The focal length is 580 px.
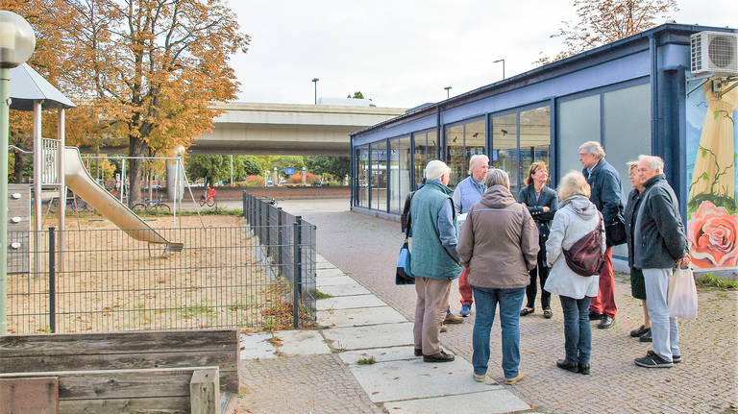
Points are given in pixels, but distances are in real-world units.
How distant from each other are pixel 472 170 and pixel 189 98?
20690mm

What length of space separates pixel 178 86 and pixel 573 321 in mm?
22281

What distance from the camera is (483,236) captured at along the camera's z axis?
14.8 feet

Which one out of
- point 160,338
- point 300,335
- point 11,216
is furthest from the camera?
point 11,216

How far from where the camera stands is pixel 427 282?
511 cm

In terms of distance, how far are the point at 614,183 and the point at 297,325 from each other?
12.0ft

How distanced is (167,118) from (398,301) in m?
19.7

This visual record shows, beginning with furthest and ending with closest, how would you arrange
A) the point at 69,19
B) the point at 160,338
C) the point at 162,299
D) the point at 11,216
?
1. the point at 69,19
2. the point at 11,216
3. the point at 162,299
4. the point at 160,338

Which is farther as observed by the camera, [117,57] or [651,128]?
[117,57]

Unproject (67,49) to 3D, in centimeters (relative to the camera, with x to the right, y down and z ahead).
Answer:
(-1158, -606, 2241)

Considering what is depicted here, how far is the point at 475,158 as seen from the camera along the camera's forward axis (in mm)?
6270

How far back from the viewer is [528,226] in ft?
14.8

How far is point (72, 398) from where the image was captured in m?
2.97

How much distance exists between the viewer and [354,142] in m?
27.7

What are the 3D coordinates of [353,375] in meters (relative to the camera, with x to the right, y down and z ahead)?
(-0.13, 1.39, 4.81)

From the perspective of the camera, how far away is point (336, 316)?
6.82m

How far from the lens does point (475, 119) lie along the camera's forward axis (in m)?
15.2

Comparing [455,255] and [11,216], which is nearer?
[455,255]

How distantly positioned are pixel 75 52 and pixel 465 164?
52.8ft

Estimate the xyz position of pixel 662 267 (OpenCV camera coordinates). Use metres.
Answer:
(2.53, 0.52, 5.02)

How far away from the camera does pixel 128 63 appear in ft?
79.6

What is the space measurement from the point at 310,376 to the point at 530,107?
9.23 metres
